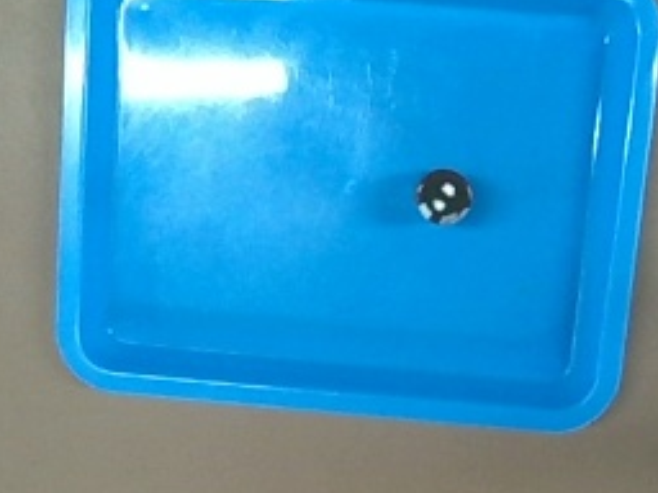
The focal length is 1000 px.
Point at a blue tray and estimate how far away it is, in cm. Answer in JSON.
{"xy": [266, 93], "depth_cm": 59.2}
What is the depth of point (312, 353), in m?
0.616
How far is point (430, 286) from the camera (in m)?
0.607
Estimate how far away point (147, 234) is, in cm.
60.8
